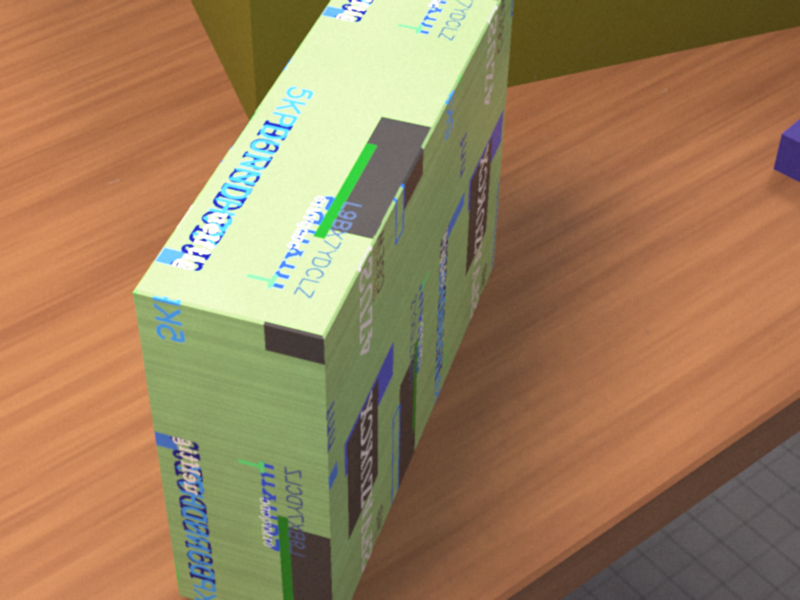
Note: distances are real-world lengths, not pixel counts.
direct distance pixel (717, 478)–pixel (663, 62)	26 centimetres
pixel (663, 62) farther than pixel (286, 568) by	28 centimetres
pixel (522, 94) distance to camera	74 centimetres
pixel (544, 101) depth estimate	74 centimetres
